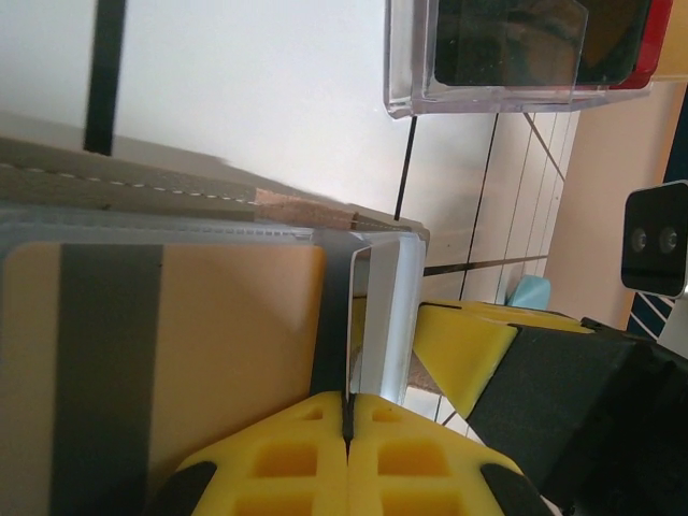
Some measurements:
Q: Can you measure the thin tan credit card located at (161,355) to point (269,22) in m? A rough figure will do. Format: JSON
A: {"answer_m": 0.06}
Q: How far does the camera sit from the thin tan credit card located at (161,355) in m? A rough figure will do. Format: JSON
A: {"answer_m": 0.06}
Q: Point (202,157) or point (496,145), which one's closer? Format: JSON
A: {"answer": "point (202,157)"}
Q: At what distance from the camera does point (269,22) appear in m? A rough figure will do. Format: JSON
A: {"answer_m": 0.08}
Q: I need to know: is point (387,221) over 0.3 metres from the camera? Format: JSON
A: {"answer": false}
